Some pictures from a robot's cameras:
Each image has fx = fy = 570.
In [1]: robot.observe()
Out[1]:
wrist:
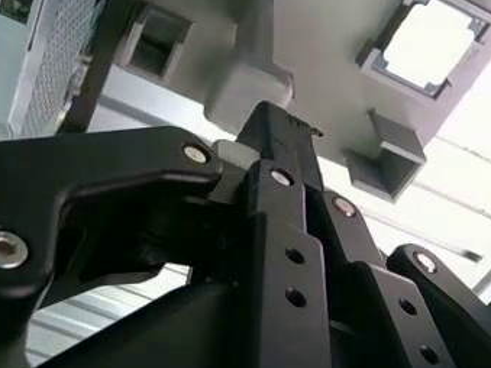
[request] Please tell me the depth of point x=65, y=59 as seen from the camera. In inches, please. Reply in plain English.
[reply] That's 11.3in.
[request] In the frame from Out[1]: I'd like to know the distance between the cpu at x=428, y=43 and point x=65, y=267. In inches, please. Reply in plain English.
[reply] About 11.7in, straight-line.
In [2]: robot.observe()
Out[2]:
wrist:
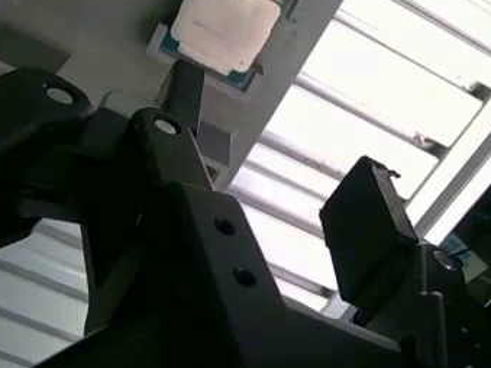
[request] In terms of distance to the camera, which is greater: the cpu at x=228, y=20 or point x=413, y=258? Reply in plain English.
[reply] My answer is the cpu at x=228, y=20.
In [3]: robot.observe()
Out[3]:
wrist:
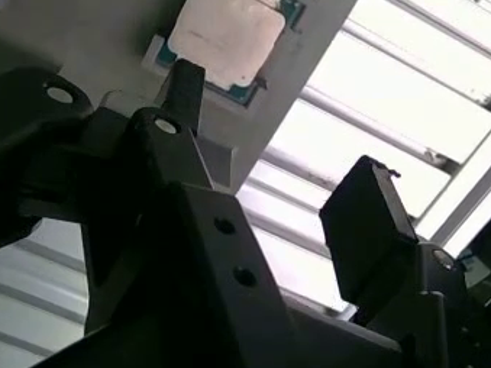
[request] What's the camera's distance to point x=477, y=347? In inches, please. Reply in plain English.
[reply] I'd estimate 3.7in.
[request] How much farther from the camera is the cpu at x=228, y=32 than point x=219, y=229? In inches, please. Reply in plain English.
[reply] I'd say 6.5in.
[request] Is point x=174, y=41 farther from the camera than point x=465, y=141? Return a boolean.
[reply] false
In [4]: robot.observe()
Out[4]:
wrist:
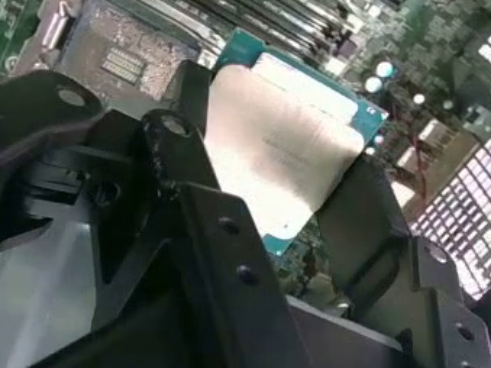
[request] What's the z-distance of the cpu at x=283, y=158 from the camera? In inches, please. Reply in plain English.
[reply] The depth is 5.8in.
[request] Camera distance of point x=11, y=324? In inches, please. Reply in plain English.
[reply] Estimated at 9.8in.
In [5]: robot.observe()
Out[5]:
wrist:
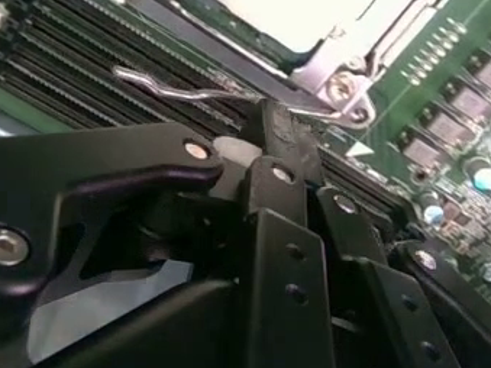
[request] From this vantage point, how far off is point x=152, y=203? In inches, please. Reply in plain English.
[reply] About 4.1in from the camera.
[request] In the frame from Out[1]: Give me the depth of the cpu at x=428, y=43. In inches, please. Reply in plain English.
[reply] 13.4in.
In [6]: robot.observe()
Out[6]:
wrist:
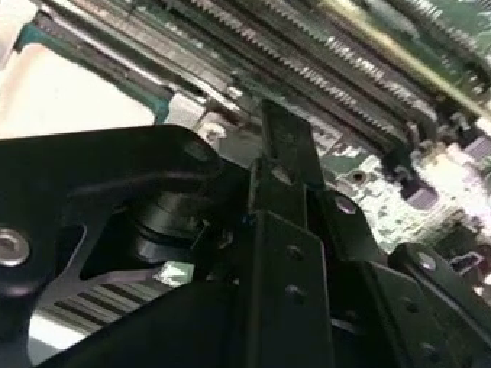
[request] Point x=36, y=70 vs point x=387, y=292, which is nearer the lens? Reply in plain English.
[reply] Should be point x=387, y=292.
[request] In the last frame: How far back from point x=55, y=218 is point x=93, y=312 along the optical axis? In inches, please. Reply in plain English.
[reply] Around 5.4in, I think.
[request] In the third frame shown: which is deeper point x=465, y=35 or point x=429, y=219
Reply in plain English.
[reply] Point x=429, y=219 is farther.
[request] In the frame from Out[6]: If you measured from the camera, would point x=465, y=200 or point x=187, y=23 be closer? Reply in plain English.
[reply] The nearer one is point x=187, y=23.
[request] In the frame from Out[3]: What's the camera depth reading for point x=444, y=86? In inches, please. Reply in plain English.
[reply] About 11.4in from the camera.
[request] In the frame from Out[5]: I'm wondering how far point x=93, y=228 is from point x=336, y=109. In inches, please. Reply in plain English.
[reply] 4.0in or so.
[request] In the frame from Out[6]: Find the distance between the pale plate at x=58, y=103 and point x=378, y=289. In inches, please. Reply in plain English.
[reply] Looks like 4.0in.
